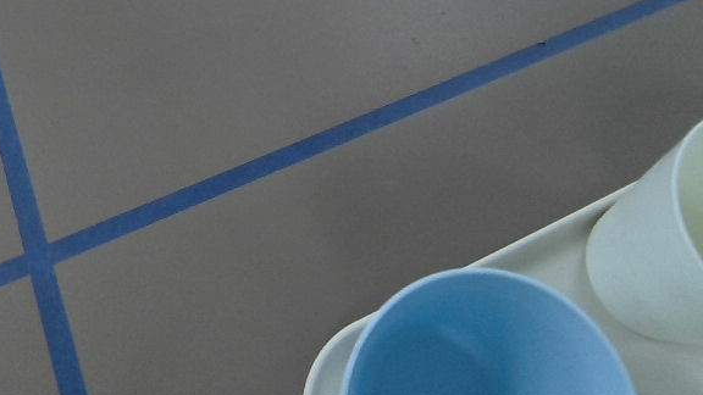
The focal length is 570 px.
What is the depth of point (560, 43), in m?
0.30
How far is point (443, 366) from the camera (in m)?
0.22
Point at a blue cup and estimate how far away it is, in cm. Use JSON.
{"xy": [471, 343], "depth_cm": 21.6}
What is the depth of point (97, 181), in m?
0.26
